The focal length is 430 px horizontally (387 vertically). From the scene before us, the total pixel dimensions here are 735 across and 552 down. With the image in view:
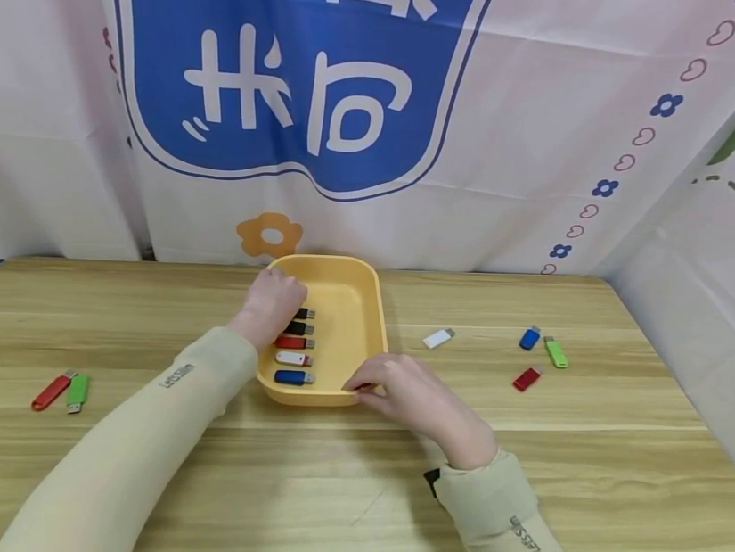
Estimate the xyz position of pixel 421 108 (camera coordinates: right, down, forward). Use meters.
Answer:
(0.066, -0.228, 0.527)

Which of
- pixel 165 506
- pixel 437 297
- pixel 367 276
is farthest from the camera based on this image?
pixel 437 297

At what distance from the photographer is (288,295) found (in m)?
0.52

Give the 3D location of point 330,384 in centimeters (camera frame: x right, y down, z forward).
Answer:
(-4.8, 15.3, 54.4)

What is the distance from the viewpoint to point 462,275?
2.488ft

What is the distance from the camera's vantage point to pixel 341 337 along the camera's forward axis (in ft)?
1.97

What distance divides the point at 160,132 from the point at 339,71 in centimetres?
22.4

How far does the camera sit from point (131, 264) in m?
0.65

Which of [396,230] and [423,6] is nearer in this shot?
[423,6]

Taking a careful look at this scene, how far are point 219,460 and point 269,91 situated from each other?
468mm

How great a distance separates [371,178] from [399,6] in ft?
0.75

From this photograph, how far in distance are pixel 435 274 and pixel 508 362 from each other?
209 millimetres

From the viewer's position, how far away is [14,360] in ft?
1.68

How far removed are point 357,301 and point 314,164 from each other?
0.750ft

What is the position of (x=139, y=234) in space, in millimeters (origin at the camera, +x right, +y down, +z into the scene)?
(-362, -72, 659)

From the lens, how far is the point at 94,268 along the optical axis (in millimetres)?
636

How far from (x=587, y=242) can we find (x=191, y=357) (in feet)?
2.14

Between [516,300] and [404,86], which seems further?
[516,300]

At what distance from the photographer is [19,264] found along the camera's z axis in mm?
628

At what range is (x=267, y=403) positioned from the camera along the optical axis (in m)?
0.53

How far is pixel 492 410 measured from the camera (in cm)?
56.3

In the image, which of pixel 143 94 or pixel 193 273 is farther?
pixel 193 273

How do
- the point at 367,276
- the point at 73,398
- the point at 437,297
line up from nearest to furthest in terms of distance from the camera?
the point at 73,398
the point at 367,276
the point at 437,297
